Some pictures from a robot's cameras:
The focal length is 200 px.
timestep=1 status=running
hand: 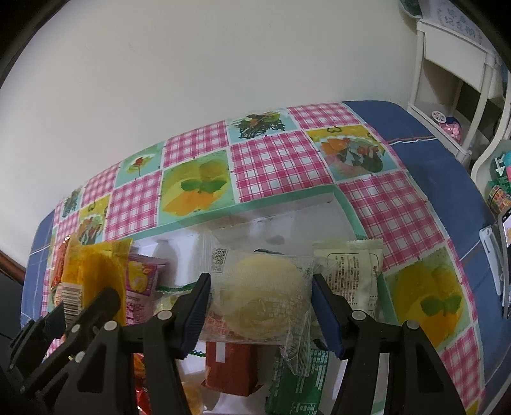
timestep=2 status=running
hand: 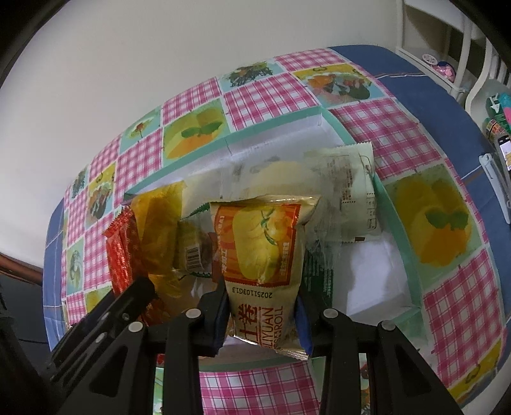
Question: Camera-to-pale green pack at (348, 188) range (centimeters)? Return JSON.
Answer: {"estimate_cm": 14.7}

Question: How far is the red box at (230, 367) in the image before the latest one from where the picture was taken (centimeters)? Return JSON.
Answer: {"estimate_cm": 12.7}

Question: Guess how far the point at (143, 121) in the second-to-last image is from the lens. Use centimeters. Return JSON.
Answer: {"estimate_cm": 29.5}

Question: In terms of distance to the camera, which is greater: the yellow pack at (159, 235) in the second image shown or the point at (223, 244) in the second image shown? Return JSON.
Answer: {"estimate": "yellow pack at (159, 235) in the second image shown"}

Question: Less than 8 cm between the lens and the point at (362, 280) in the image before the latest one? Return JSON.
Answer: {"estimate": false}

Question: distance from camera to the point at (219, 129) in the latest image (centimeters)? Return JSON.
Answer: {"estimate_cm": 25.1}

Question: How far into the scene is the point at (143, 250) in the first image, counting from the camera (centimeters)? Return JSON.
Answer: {"estimate_cm": 23.0}

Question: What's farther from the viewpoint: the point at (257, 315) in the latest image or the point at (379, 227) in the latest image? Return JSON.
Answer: {"estimate": "point at (379, 227) in the latest image"}

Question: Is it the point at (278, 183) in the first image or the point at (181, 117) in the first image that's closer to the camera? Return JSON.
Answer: {"estimate": "point at (278, 183) in the first image"}

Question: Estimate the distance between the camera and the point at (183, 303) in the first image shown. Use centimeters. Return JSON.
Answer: {"estimate_cm": 8.4}

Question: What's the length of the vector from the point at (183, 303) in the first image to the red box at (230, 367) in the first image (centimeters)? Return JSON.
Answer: {"estimate_cm": 9.0}

